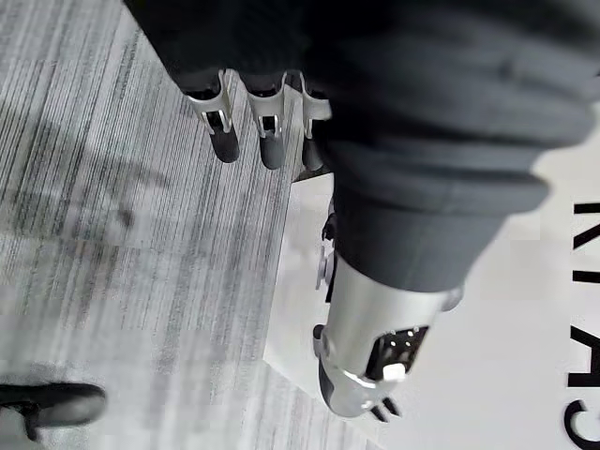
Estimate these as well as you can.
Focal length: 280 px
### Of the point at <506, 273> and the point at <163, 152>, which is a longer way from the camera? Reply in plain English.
It's the point at <163, 152>.

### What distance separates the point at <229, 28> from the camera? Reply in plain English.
The camera is 0.061 m from the point at <229, 28>.

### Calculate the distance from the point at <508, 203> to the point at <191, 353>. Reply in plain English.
It comes to 0.620 m.

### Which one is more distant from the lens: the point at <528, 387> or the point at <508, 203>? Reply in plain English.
the point at <528, 387>

